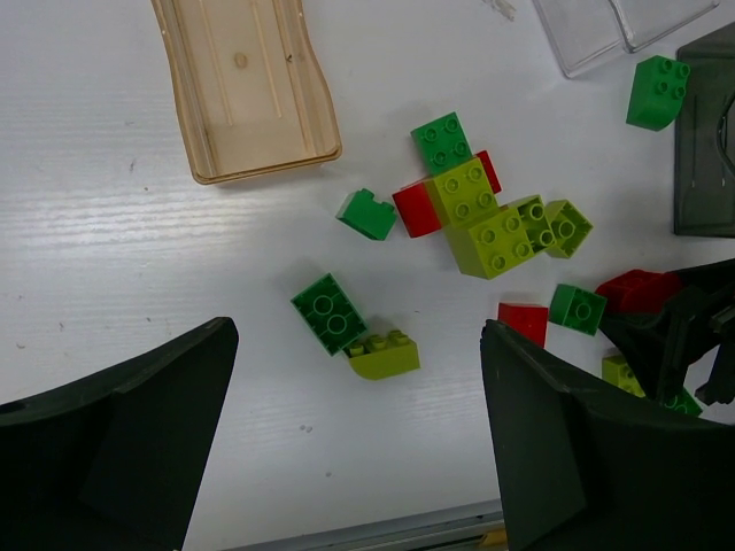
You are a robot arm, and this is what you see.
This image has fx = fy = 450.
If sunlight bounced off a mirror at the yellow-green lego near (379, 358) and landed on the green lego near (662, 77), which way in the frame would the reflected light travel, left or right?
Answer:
right
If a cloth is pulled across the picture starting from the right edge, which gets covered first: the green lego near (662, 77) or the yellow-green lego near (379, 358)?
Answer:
the green lego
